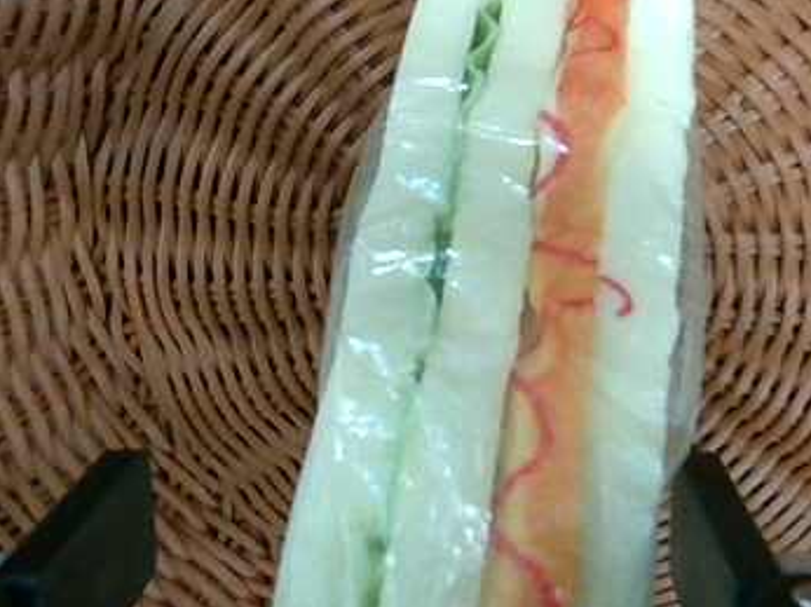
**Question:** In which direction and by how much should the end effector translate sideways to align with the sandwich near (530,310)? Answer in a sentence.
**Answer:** My estimate is 1.8 centimeters right.

